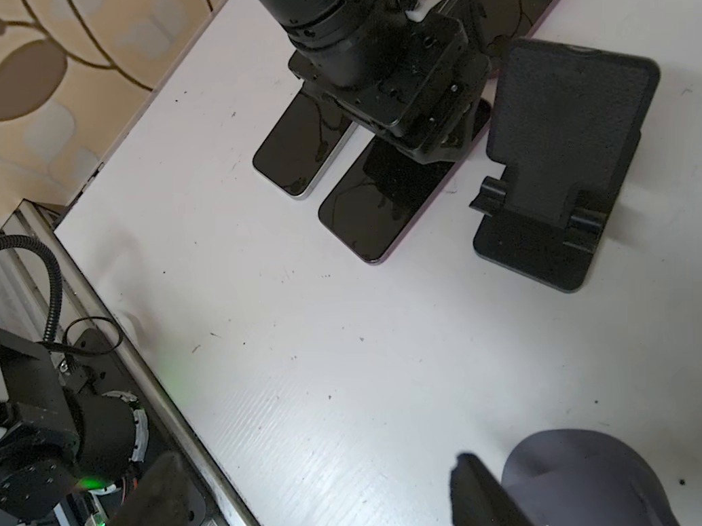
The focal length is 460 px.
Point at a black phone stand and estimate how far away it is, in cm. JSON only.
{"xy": [576, 96], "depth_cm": 22.3}
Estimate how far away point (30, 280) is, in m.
0.49
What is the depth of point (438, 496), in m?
0.28
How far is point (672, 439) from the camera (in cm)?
24.4
